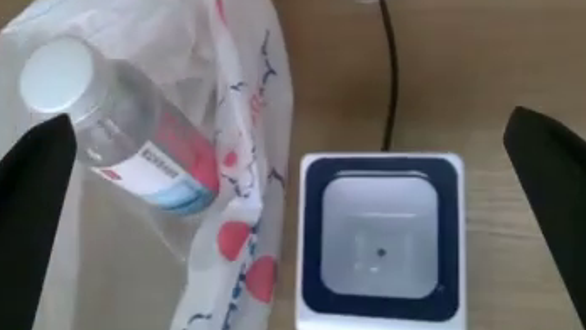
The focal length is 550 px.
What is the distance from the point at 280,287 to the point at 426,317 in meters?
0.108

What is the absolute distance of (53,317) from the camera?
0.350m

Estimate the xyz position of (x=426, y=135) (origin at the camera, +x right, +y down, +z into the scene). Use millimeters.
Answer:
(90, -20, 383)

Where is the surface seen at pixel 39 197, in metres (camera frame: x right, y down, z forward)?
(-0.046, 0.006, 0.095)

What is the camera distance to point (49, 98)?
0.224m

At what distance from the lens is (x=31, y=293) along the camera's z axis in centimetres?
9.1

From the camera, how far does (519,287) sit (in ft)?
1.123

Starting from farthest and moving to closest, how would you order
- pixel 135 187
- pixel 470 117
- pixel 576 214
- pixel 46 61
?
pixel 470 117, pixel 135 187, pixel 46 61, pixel 576 214

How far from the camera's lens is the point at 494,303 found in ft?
1.120

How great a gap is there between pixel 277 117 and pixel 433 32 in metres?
0.156

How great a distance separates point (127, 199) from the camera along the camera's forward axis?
0.391m

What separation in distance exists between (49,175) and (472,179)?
12.35 inches

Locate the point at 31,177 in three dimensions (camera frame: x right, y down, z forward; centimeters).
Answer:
(-4.6, 0.2, 9.3)

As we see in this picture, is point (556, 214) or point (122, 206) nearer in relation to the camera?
point (556, 214)

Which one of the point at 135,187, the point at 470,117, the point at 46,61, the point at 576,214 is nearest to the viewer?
the point at 576,214

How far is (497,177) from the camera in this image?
14.40 inches

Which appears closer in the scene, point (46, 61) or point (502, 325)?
point (46, 61)

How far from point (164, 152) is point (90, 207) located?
130 mm

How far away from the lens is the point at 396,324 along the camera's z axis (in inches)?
11.50

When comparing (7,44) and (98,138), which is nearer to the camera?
(98,138)

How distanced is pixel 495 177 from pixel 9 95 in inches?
12.39

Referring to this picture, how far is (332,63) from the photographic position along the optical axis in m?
0.417

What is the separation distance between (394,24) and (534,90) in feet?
0.356
